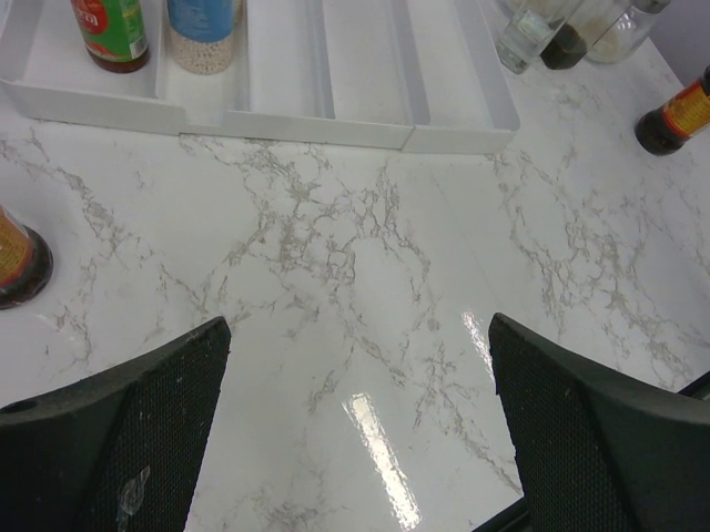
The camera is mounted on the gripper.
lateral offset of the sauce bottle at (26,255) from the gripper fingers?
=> Approximately 22.4 cm to the left.
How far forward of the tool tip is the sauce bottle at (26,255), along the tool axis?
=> The sauce bottle at (26,255) is 11.0 cm ahead.
